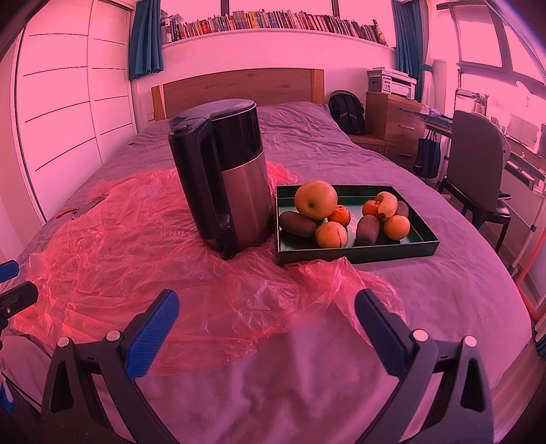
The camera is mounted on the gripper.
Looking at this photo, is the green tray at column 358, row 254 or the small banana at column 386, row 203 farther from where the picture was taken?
That's the small banana.
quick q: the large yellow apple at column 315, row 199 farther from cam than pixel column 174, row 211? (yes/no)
No.
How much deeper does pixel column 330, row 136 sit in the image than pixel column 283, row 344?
My estimate is 89.0 cm.
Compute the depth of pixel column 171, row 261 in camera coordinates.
Looks like 31.8 cm.
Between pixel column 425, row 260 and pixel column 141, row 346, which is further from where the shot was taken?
Pixel column 425, row 260 is the more distant one.
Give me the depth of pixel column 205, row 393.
It's 16.3 cm away.
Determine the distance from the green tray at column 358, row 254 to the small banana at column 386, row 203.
About 13.0 cm.
